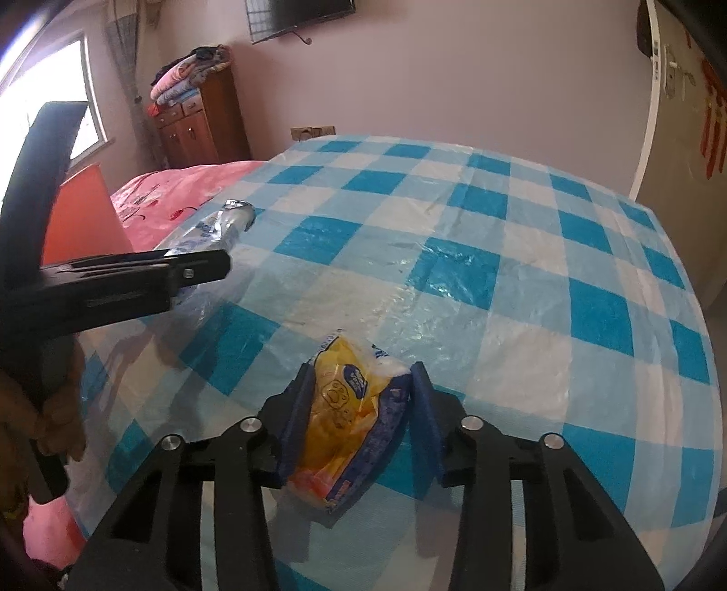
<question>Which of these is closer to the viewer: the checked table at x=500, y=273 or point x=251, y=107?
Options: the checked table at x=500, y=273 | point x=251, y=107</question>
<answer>the checked table at x=500, y=273</answer>
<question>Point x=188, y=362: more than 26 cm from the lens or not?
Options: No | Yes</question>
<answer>No</answer>
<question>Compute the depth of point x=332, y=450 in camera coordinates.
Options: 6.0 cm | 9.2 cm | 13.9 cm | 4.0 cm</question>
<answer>9.2 cm</answer>
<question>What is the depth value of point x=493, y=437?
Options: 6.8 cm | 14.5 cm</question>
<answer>6.8 cm</answer>
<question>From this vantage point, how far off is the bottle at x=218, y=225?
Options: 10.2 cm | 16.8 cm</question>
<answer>16.8 cm</answer>
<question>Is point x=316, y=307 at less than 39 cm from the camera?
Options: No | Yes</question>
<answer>Yes</answer>
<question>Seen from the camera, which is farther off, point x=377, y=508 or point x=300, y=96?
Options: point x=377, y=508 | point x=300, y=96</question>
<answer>point x=300, y=96</answer>
